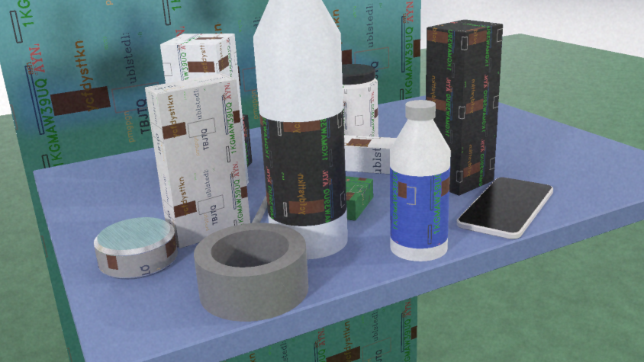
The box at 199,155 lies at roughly 72.8 centimeters from the camera.
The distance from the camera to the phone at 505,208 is 79.0 centimeters.
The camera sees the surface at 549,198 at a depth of 82.9 centimeters.
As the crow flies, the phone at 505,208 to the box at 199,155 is 36.4 centimeters.
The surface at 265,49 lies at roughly 63.9 centimeters from the camera.
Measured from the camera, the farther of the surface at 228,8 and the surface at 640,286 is the surface at 640,286.
